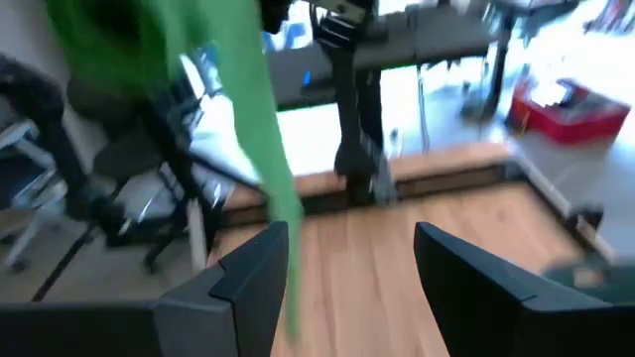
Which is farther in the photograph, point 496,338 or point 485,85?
point 485,85

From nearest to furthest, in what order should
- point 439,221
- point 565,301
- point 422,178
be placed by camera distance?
1. point 565,301
2. point 439,221
3. point 422,178

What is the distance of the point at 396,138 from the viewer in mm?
2338

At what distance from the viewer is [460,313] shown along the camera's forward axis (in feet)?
0.250

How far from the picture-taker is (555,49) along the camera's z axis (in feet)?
9.356

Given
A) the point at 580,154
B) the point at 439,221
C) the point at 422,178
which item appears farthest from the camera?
the point at 580,154

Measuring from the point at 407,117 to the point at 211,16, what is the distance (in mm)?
2523

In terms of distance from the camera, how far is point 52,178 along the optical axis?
78.42 inches

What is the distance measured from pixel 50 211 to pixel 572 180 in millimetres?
3158

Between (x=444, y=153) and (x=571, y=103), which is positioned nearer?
(x=444, y=153)

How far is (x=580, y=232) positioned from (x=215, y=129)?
2.801 m

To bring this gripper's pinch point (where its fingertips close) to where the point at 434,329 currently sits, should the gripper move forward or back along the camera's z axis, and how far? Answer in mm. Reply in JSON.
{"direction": "forward", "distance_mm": 394}

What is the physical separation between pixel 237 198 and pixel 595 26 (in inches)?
141.99

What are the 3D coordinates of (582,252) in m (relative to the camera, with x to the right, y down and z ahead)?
(0.457, 0.129, 0.558)

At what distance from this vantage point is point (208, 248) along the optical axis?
72.9cm

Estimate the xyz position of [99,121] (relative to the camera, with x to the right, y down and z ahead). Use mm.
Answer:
(-1152, -299, 1634)

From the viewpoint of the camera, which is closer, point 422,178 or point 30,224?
point 422,178

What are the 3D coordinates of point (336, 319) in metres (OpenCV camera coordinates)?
(0.023, 0.240, 0.545)

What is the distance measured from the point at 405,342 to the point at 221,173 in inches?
18.43

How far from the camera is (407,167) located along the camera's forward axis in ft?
2.723

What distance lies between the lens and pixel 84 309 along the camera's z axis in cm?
3.6

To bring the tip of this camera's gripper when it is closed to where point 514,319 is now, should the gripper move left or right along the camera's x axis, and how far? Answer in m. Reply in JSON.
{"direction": "right", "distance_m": 0.024}

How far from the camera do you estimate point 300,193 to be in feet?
2.682

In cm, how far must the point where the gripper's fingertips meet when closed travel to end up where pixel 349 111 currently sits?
52.8

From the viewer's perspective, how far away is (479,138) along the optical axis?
2.163 m

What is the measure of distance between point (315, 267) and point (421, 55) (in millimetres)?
632

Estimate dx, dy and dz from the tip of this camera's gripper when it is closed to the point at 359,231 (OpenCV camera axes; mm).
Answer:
(69, 94, 587)
